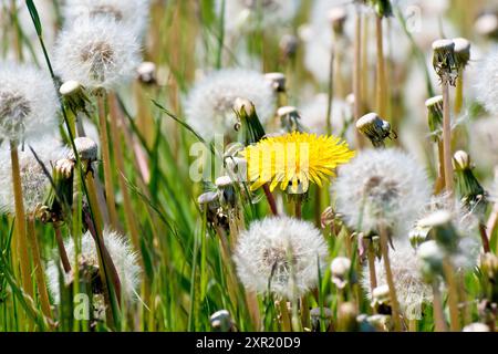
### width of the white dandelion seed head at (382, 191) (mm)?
approximately 36 mm

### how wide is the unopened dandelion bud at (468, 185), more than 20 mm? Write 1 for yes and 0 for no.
0

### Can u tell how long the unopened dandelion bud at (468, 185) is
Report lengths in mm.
approximately 29 mm

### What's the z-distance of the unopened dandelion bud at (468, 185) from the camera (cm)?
approximately 63.0 cm

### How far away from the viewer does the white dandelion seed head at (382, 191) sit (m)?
approximately 0.564 m

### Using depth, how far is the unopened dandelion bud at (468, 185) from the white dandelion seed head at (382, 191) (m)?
approximately 0.079 m

